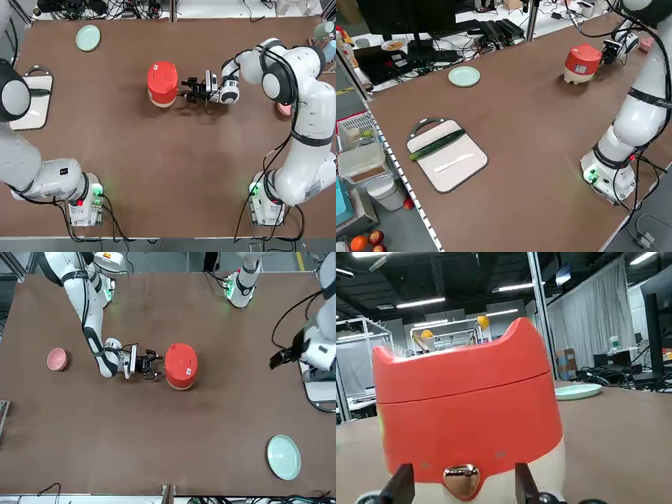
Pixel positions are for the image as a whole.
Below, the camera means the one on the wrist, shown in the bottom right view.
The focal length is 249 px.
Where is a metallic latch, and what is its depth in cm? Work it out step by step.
Pixel: (462, 480)
Opposite edges: (443, 482), (480, 482)
Size in the image = 480 - 443 = 37 px
Actual size ≈ 2.5 cm
Distance = focal length * actual size / size in the image = 249 * 2.5 / 37 = 16.8 cm
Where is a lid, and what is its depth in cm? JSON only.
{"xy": [465, 374], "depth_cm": 17.0}
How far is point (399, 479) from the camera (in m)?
0.124
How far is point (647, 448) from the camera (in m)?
0.359
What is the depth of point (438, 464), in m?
0.176
